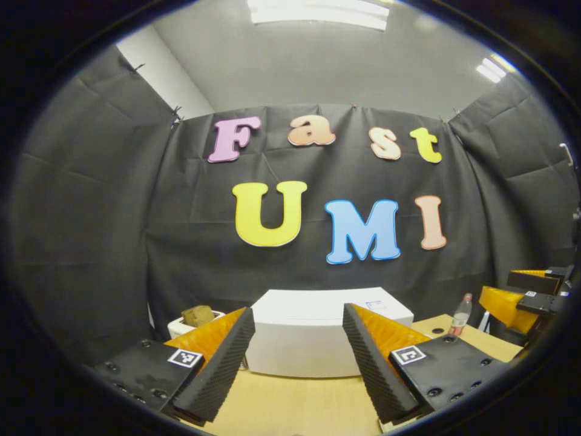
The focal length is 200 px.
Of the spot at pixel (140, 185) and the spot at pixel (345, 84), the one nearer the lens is the spot at pixel (140, 185).
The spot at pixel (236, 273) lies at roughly 805 millimetres from the camera.
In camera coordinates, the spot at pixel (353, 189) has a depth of 873 millimetres.
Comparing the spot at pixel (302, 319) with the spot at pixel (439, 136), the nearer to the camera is the spot at pixel (302, 319).
